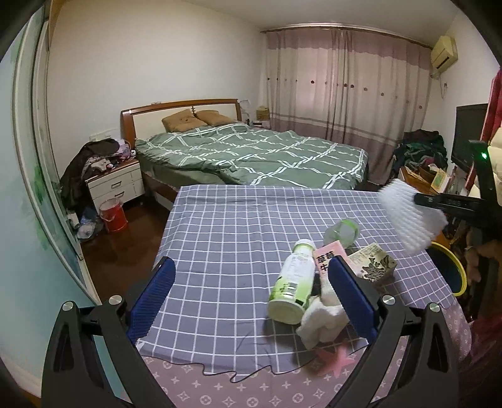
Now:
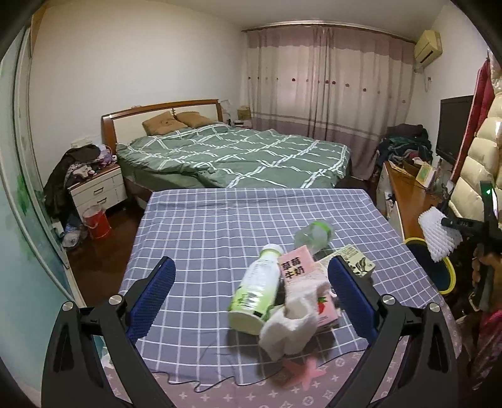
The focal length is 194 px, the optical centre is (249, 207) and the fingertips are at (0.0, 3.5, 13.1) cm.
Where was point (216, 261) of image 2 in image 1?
[249, 254]
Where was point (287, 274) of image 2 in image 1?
[322, 266]
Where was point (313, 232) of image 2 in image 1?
[340, 230]
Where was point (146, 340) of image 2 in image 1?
[179, 331]
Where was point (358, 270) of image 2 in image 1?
[382, 266]
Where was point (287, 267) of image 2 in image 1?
[322, 260]
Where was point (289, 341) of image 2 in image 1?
[326, 328]
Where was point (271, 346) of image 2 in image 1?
[311, 333]
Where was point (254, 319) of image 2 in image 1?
[296, 308]
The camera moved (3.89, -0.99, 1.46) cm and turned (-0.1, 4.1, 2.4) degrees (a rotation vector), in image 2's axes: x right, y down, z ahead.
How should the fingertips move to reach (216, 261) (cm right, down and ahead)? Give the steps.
Same point in image 1: (249, 254)
Lens distortion: too large to triangulate
Depth ≈ 33.2 cm
Right of the camera ≈ -5.9 cm
Down from the camera ≈ 9.6 cm
Offset = (right, down, depth) - fingertips = (-5.9, 9.6, 33.2) - (0.0, 3.5, 13.1) = (-5.9, 6.1, 20.1) cm
Between the fingers? no
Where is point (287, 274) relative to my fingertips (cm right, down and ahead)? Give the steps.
Same point in image 1: (322, 266)
Lens distortion: too large to triangulate
Depth ≈ 24.2 cm
Right of the camera ≈ 5.1 cm
Down from the camera ≈ 8.9 cm
Offset = (right, down, depth) - fingertips = (5.1, 8.9, 24.2) - (0.0, 3.5, 13.1) = (5.1, 5.4, 11.1) cm
Between the fingers? no
